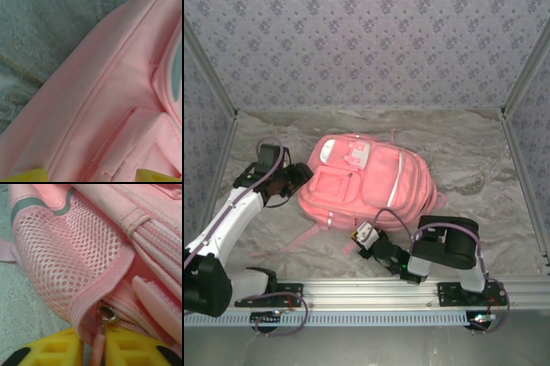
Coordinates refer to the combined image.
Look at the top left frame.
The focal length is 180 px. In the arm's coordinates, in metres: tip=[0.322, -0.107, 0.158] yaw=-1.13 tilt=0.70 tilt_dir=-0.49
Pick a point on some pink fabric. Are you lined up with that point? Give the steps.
Pink fabric: pixel (123, 115)
Spot straight below the gripper: (71, 166)
Error right in the image ~ 0.043 m
Error up in the image ~ 0.030 m
Image right, in the arm's axes = (cos(yaw), sin(yaw)) = (cos(-1.13), sin(-1.13)) = (0.427, -0.904)
Image up, in the arm's axes = (-sin(yaw), cos(yaw)) = (0.904, 0.427)
Move = error right * image right + error up * image up = 0.043 * (0.427, -0.904) + 0.030 * (0.904, 0.427) = (0.045, -0.026) m
Target = tip + move = (0.322, -0.107) + (0.045, -0.026) = (0.367, -0.133) m
Distance to move = sqrt(0.045**2 + (-0.026)**2) = 0.052 m
Lined up (within 0.02 m)? 0.052 >= 0.02, so no
